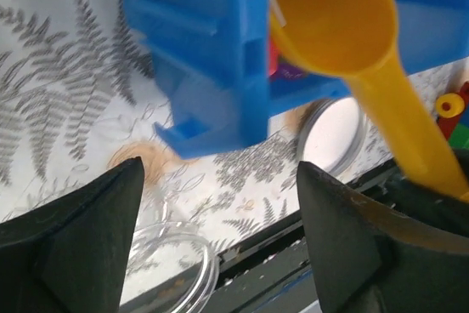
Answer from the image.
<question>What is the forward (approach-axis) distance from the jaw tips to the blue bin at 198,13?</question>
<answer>approximately 1.7 in</answer>
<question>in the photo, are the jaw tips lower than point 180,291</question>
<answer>nope</answer>
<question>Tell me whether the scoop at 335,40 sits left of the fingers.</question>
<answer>nope</answer>
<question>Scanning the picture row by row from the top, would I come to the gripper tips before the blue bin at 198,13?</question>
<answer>nope</answer>
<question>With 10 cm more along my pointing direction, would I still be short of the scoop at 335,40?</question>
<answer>nope</answer>
